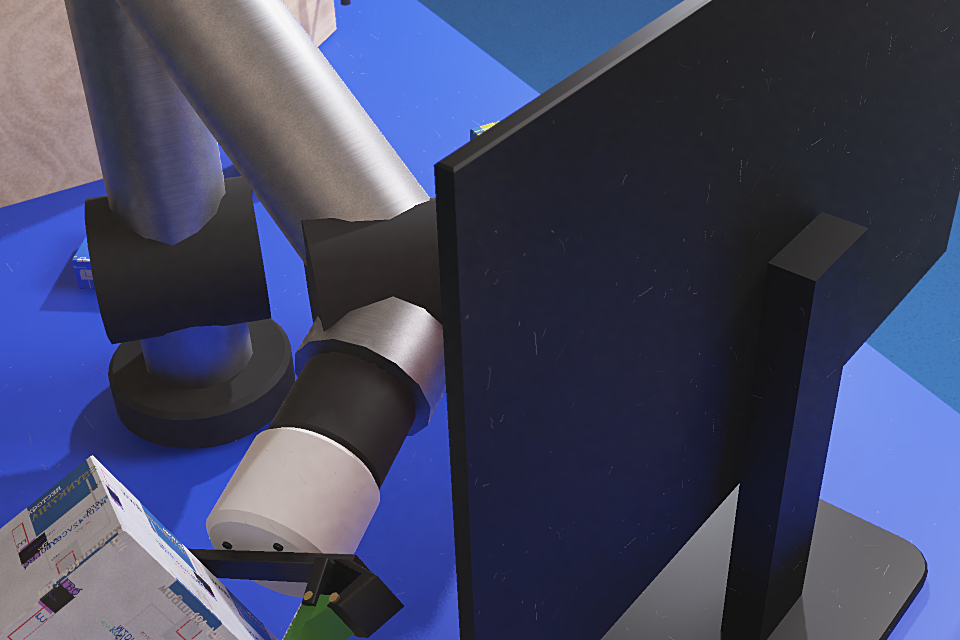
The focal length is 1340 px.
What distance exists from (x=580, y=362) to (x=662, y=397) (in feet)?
0.300

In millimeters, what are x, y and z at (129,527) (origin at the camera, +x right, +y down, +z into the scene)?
(-137, 81, 523)

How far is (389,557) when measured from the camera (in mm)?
867

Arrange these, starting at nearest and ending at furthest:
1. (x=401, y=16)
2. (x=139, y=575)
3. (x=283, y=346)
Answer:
(x=139, y=575) → (x=283, y=346) → (x=401, y=16)

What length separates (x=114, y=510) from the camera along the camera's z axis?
20.69 inches

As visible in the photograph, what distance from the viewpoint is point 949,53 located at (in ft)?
2.439

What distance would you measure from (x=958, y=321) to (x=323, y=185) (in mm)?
1566

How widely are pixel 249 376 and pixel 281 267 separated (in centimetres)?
18.8

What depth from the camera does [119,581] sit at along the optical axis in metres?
0.518

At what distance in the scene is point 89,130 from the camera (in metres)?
1.218

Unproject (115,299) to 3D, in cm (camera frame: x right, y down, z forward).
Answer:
(-24.0, -1.3, 87.8)

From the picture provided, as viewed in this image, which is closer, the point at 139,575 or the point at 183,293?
the point at 139,575

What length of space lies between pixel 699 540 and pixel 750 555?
11.1cm

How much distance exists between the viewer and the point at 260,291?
90.0 centimetres

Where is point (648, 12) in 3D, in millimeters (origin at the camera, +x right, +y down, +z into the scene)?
(371, -677, 2940)

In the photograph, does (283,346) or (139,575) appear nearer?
(139,575)

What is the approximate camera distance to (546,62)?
2.764 meters

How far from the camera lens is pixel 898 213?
0.779 metres

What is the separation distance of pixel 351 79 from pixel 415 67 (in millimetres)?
70

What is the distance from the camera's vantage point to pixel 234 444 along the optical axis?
0.956 meters

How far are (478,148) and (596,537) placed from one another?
244 mm

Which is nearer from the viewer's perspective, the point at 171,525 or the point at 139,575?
the point at 139,575

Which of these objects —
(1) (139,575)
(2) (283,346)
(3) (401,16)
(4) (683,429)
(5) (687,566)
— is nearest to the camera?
(1) (139,575)
